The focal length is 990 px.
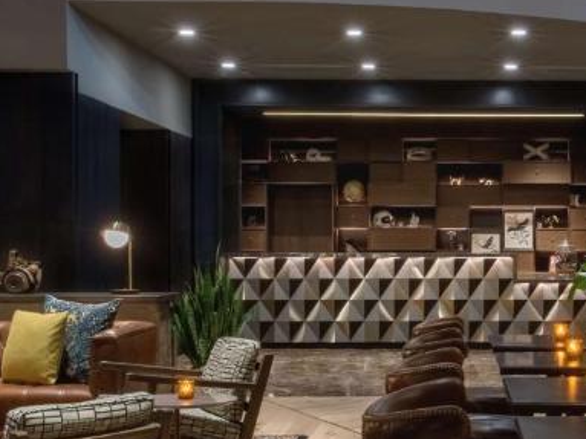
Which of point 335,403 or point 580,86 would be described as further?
point 580,86

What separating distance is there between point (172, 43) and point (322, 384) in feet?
11.7

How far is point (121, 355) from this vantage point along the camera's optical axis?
6602 millimetres

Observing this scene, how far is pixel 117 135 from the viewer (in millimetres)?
9589

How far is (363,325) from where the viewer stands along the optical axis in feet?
36.6

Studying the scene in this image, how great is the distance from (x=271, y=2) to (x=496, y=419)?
513cm

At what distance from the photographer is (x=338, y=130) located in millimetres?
12430

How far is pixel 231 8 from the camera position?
8540mm

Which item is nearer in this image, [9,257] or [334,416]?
[334,416]

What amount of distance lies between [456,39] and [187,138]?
11.8ft

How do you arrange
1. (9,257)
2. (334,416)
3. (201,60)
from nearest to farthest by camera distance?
(334,416) < (9,257) < (201,60)

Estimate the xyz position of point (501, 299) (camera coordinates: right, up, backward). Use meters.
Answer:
(2.32, -0.88, -10.84)

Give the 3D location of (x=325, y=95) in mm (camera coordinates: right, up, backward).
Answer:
(391, 1387, -11441)

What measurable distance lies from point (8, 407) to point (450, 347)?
3257mm

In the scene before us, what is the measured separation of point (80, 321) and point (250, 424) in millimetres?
1713

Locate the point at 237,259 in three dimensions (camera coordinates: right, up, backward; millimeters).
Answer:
(-591, -460, -11380)

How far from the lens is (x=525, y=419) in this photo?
2.77m

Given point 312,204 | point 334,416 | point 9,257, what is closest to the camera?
point 334,416

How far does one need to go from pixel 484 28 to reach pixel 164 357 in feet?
13.0

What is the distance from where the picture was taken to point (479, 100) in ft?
36.7

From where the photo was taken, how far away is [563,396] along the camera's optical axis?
331 cm

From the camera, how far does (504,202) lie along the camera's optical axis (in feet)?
40.1
